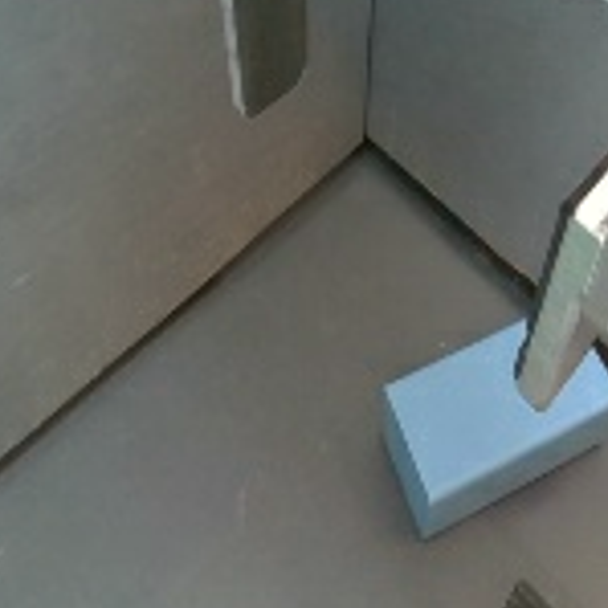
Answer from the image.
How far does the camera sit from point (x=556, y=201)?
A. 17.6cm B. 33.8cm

B

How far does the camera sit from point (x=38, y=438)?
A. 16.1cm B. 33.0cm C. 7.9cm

B

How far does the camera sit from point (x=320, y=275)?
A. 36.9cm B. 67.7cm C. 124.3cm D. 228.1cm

A

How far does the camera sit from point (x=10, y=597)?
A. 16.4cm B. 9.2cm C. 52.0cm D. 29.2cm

D

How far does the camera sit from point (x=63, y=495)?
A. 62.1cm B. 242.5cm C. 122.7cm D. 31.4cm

D

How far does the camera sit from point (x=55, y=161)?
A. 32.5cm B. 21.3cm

A

